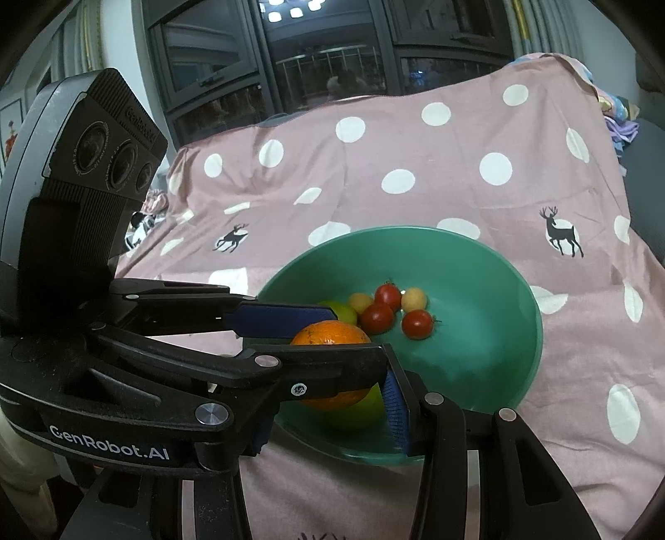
> what depth is pixel <202, 266> at
~39.8 cm
> how far away is pixel <523, 148> from the camera in this shot
~32.9 cm
> What distance is pixel <263, 449> from the camera at?
~13.9 cm
> whats closer to the camera pixel <294, 256> or pixel <404, 103>
pixel <294, 256>
